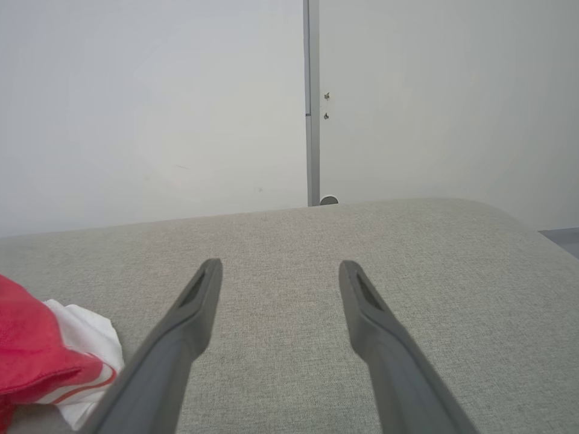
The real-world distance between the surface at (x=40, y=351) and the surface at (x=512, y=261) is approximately 38.1cm.
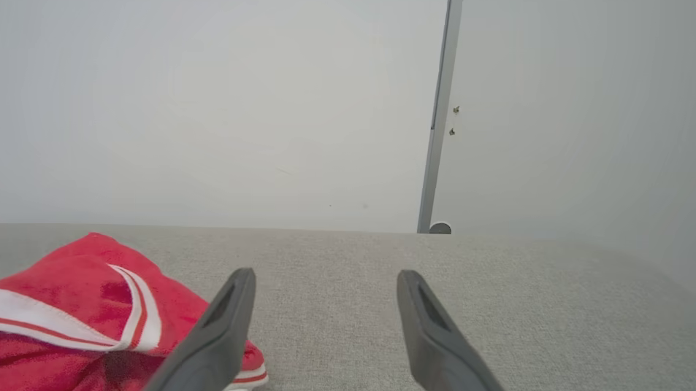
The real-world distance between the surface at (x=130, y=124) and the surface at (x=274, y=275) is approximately 43.1cm.
